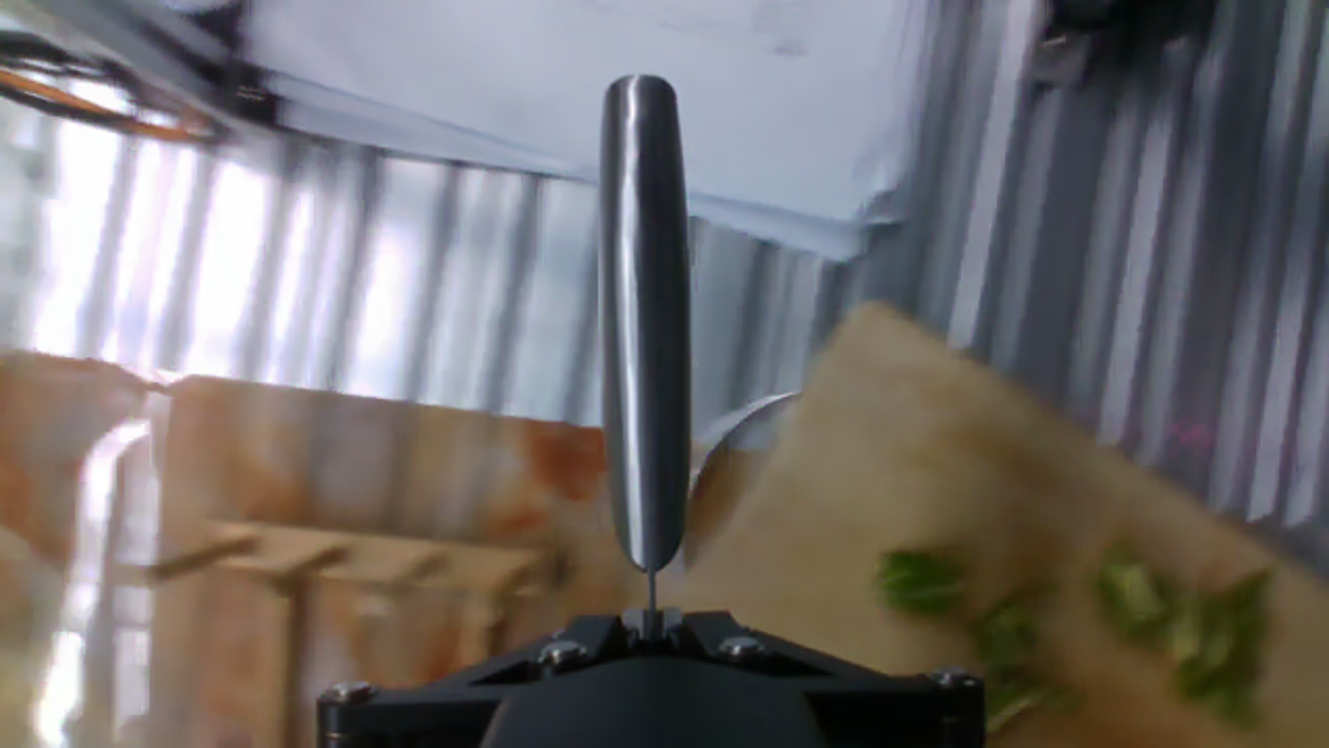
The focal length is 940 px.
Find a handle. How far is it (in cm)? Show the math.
Pixel: (644, 204)
Endpoints: (640, 77), (651, 572)
Apparent size = √((651 − 640)² + (572 − 77)²) = 495 px
True size ≈ 8.3 cm
Distance from the camera = focal length × true size / apparent size = 940 × 8.3 / 495 = 15.8 cm
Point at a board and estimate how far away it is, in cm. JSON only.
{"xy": [925, 460], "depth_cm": 44.8}
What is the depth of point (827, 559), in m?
0.45
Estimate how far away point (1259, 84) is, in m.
0.48
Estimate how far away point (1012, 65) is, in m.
0.47
